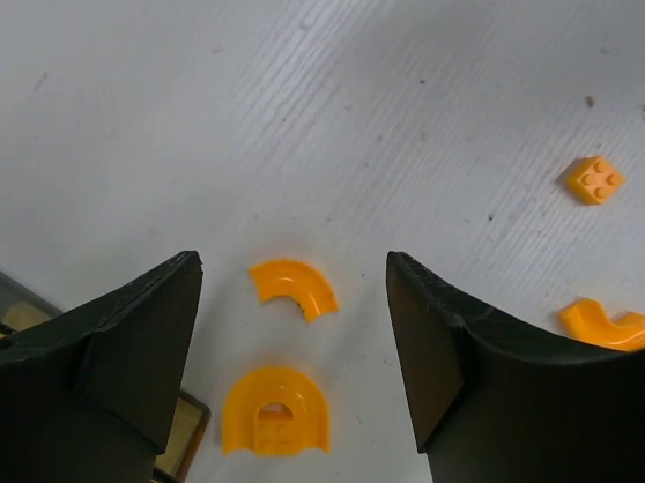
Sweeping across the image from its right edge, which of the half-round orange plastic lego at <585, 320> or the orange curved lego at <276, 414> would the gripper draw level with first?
The half-round orange plastic lego
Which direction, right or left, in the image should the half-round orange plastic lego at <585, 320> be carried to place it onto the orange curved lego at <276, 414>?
Left
